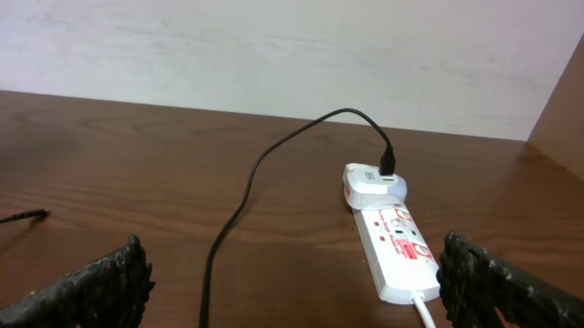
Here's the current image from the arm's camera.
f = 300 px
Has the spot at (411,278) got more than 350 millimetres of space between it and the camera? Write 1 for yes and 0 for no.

0

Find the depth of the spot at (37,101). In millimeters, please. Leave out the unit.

589

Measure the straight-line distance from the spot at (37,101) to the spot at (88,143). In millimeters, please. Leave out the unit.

237

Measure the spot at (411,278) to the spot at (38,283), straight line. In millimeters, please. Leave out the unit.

336

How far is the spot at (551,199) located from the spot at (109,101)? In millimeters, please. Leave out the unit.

827

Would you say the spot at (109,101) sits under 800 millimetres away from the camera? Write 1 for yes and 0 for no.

1

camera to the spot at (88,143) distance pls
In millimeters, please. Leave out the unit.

470

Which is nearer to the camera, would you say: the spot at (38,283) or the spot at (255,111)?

spot at (38,283)

